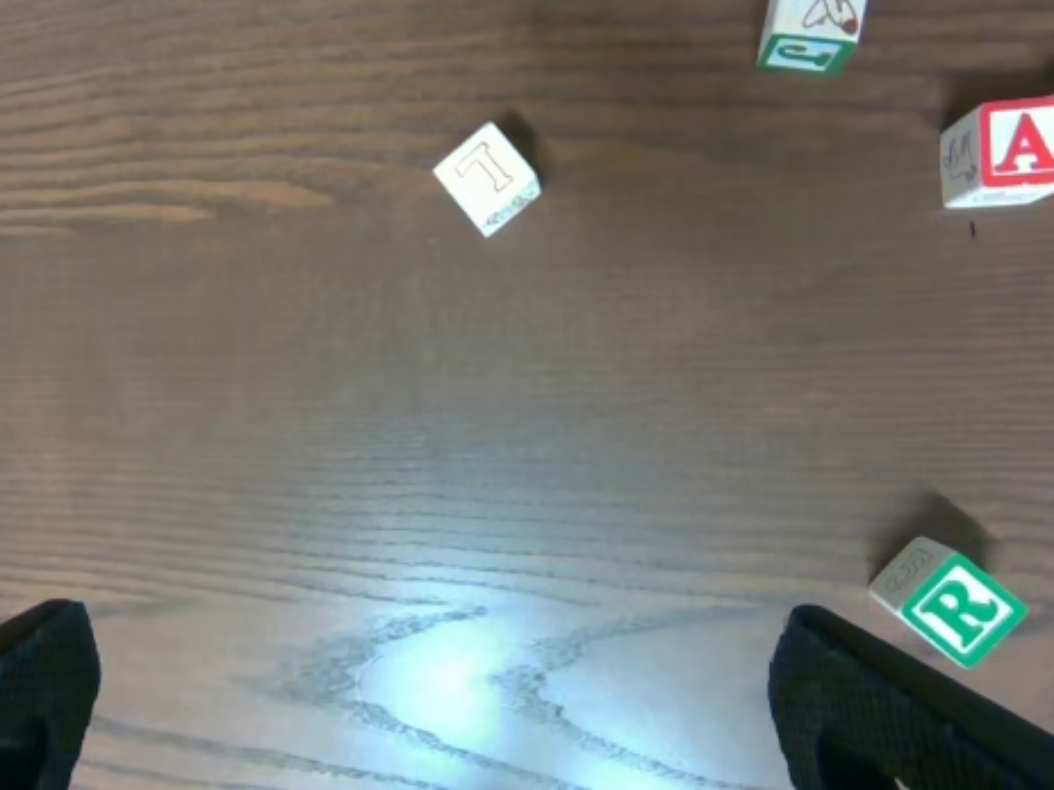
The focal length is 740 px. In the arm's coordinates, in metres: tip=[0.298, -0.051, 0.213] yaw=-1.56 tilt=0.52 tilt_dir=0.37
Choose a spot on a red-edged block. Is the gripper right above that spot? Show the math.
Red-edged block: at (1030, 133)
Where the gripper would land: (527, 476)
Offset right in the image: about 0.170 m
Offset up in the image: about 0.123 m
Image right, in the arm's axes = (cos(yaw), sin(yaw)) = (cos(-1.56), sin(-1.56)) = (0.011, -1.000)
Image up, in the arm's axes = (-sin(yaw), cos(yaw)) = (1.000, 0.011)
Move = offset right * image right + offset up * image up = 0.170 * (0.011, -1.000) + 0.123 * (1.000, 0.011) = (0.125, -0.169) m
New position = tip + move = (0.298, -0.051) + (0.125, -0.169) = (0.423, -0.220) m
Distance to move = sqrt(0.125^2 + (-0.169)^2) = 0.210 m
Lined up (within 0.02 m)? 0.210 >= 0.02, so no
